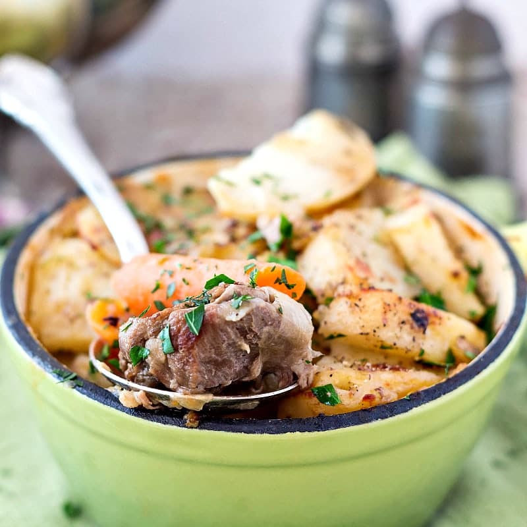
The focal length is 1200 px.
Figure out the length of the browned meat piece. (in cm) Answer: 4.1 cm.
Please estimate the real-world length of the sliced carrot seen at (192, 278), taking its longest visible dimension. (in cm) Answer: 4.5 cm.
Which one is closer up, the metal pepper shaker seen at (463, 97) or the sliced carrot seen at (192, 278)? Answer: The sliced carrot.
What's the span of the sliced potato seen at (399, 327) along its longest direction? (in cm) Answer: 4.1 cm.
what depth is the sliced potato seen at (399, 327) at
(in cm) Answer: 28.7 cm.
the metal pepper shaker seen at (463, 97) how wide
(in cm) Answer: 4.6 cm.
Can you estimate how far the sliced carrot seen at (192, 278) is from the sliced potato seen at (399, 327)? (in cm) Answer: 5.1 cm.
